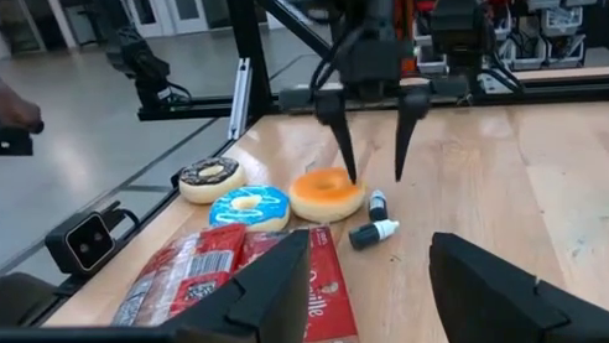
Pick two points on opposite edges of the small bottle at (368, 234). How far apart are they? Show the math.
Physical size ≈ 5.1 cm
Edges: (350, 243), (398, 221)
Apparent size = √((398 − 350)² + (243 − 221)²) = 53 px
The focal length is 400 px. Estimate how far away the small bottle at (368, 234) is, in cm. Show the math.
Depth = focal length × physical size ÷ apparent size = 400 × 5.1 ÷ 53 = 38.5 cm
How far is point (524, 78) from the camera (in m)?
0.684
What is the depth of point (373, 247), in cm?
37.0
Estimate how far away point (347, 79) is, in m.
0.354
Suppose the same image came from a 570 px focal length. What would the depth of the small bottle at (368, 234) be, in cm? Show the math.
Depth = focal length × physical size ÷ apparent size = 570 × 5.1 ÷ 53 = 54.8 cm
